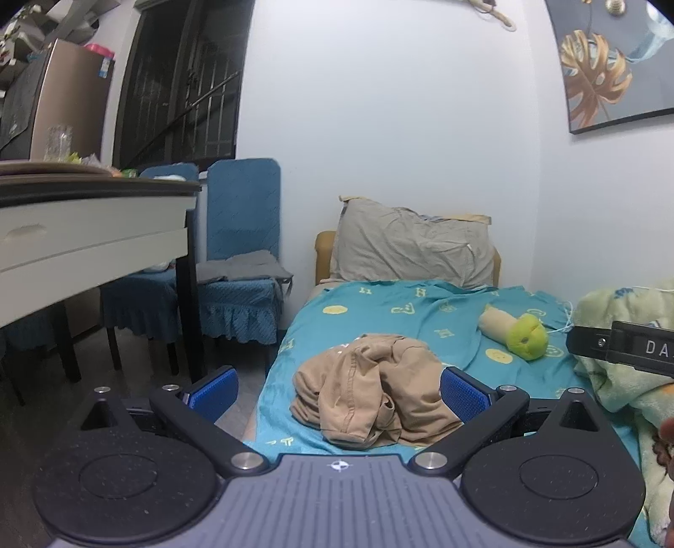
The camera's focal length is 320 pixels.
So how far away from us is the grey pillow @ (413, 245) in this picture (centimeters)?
124.7 centimeters
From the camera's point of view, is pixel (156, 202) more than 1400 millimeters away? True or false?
false
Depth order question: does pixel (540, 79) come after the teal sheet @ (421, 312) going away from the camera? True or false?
true
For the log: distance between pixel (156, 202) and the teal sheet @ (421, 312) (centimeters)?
77.1 centimeters
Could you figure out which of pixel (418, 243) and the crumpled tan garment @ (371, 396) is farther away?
pixel (418, 243)
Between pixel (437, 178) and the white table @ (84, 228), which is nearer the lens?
the white table @ (84, 228)
